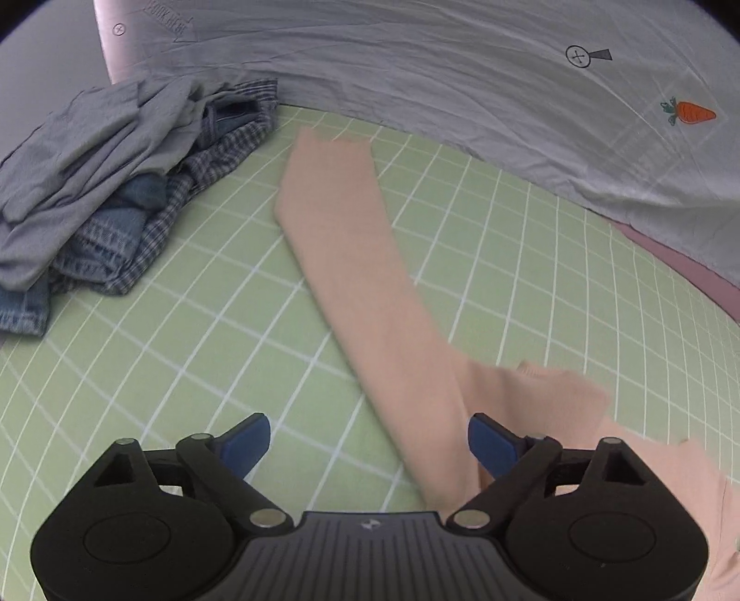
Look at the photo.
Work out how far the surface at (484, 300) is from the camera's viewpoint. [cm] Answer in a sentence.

Looking through the camera, the surface at (484, 300) is about 25.5 centimeters away.

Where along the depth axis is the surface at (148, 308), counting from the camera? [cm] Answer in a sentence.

In camera coordinates, the surface at (148, 308) has a depth of 22.4 centimeters.

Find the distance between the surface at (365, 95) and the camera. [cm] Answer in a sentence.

The camera sees the surface at (365, 95) at a depth of 36.0 centimeters.

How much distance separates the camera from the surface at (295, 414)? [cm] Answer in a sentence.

From where the picture was taken, the surface at (295, 414) is about 20.0 centimeters away.

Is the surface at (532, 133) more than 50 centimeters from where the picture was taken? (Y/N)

N.

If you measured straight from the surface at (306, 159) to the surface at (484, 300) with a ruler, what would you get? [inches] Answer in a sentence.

Taking depth into account, the surface at (306, 159) and the surface at (484, 300) are 9.1 inches apart.

